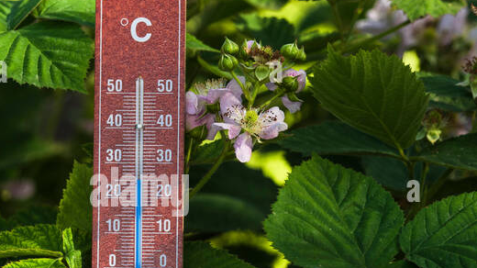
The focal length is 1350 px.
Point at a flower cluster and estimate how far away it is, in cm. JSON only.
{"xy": [247, 95], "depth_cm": 54.1}
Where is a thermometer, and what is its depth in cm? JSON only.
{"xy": [136, 233], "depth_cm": 53.5}
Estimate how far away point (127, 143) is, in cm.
54.4
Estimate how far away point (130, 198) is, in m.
0.539
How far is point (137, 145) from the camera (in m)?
0.544
